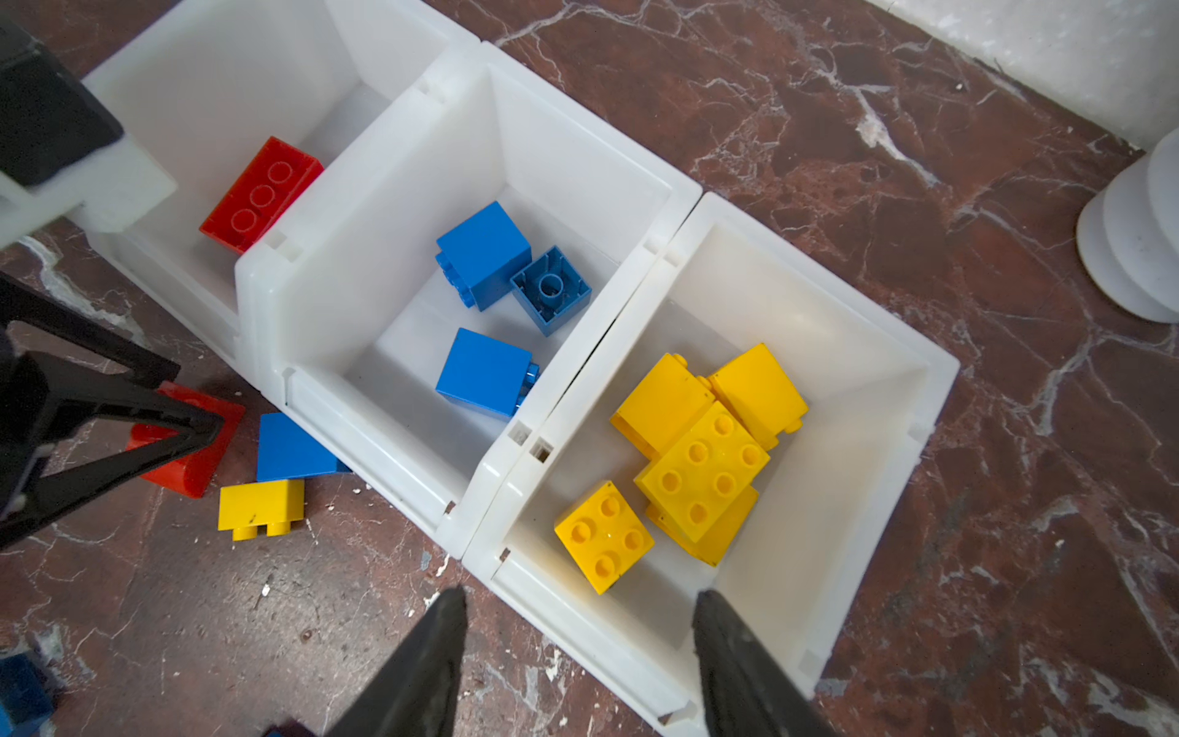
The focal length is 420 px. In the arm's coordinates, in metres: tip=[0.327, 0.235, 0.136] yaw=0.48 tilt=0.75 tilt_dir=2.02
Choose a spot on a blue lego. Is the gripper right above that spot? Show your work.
Blue lego: pixel (485, 247)
Going straight down, the gripper lands at: (563, 550)
Error right in the image ≈ -0.041 m
Error up in the image ≈ 0.141 m
Image right, in the arm's axes = (cos(yaw), sin(yaw)) = (cos(0.48), sin(0.48)) = (0.887, 0.462)
Image up, in the arm's axes = (-sin(yaw), cos(yaw)) = (-0.462, 0.887)
Move = error right × image right + error up × image up = -0.041 × (0.887, 0.462) + 0.141 × (-0.462, 0.887) = (-0.102, 0.106) m
New position = tip + move = (0.327, 0.235) + (-0.102, 0.106) = (0.225, 0.341) m
Length of the move = √((-0.102)² + 0.106²) = 0.147 m
Lined up (within 0.02 m)? 0.147 ≥ 0.02, so no
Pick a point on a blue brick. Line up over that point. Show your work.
Blue brick: pixel (292, 456)
Going straight down, the gripper lands at: (563, 550)
Error right in the image ≈ -0.135 m
Error up in the image ≈ 0.042 m
Image right, in the arm's axes = (cos(yaw), sin(yaw)) = (cos(0.48), sin(0.48)) = (0.887, 0.462)
Image up, in the arm's axes = (-sin(yaw), cos(yaw)) = (-0.462, 0.887)
Move = error right × image right + error up × image up = -0.135 × (0.887, 0.462) + 0.042 × (-0.462, 0.887) = (-0.139, -0.025) m
New position = tip + move = (0.327, 0.235) + (-0.139, -0.025) = (0.188, 0.210) m
Length of the move = √((-0.139)² + (-0.025)²) = 0.141 m
Lined up before moving (within 0.02 m)? 0.141 ≥ 0.02, so no
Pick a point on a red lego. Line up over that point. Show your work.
Red lego: pixel (280, 172)
Going straight down, the gripper lands at: (563, 550)
Error right in the image ≈ -0.160 m
Error up in the image ≈ 0.190 m
Image right, in the arm's axes = (cos(yaw), sin(yaw)) = (cos(0.48), sin(0.48)) = (0.887, 0.462)
Image up, in the arm's axes = (-sin(yaw), cos(yaw)) = (-0.462, 0.887)
Move = error right × image right + error up × image up = -0.160 × (0.887, 0.462) + 0.190 × (-0.462, 0.887) = (-0.230, 0.095) m
New position = tip + move = (0.327, 0.235) + (-0.230, 0.095) = (0.097, 0.330) m
Length of the move = √((-0.230)² + 0.095²) = 0.249 m
Lined up before moving (within 0.02 m)? 0.249 ≥ 0.02, so no
